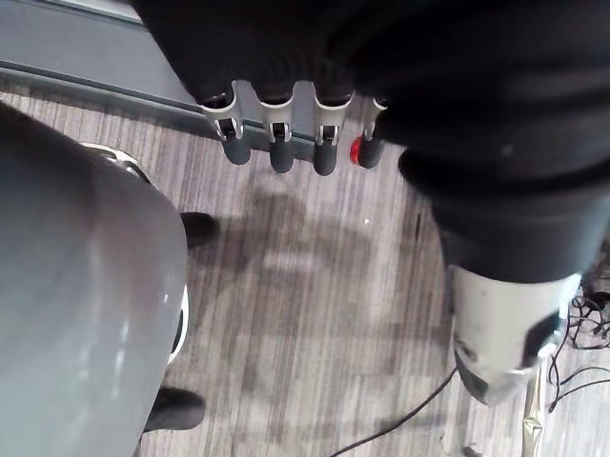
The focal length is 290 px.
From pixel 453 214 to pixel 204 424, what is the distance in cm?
65.1

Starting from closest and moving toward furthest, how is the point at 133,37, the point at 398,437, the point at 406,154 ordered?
the point at 406,154 < the point at 133,37 < the point at 398,437

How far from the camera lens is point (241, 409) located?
571 millimetres

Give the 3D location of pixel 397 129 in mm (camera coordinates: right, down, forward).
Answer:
(19, -24, 66)

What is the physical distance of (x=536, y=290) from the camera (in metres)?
0.08

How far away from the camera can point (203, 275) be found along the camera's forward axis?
0.55 m

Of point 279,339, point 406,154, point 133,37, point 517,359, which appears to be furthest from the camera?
point 279,339

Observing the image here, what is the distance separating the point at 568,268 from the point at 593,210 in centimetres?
1.9

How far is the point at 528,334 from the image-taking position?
0.09 metres

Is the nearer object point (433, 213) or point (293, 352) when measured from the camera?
point (433, 213)

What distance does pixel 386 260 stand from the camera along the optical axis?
641 mm

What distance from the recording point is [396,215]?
64.6 cm

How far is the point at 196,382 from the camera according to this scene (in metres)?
0.55

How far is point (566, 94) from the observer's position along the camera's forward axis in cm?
4.7

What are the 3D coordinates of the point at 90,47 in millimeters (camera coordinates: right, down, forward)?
(-298, -251, 384)

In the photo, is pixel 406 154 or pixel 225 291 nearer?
pixel 406 154

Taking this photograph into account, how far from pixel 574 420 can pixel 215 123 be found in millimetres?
1167

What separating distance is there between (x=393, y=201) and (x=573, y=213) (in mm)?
599

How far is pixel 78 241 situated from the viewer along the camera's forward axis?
0.14 metres

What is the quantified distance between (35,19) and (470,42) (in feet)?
1.82

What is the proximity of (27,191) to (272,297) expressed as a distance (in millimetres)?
489

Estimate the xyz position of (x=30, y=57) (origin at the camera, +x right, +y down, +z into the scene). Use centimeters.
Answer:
(-36.5, -22.9, 36.6)

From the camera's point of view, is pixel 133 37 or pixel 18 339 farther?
pixel 133 37
